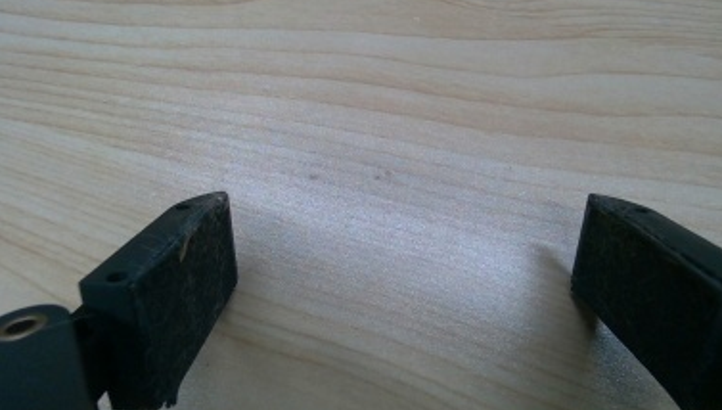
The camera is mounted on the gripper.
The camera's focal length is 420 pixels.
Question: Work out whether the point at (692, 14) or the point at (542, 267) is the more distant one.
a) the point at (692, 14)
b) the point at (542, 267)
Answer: a

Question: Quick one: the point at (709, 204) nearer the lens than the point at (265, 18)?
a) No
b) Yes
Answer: b

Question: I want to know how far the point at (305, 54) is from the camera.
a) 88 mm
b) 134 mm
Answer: b

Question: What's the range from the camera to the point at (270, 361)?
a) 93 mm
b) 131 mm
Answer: a

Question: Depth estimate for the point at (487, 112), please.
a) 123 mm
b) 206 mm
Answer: a

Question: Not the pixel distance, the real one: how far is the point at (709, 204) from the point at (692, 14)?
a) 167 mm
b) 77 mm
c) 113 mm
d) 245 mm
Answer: b

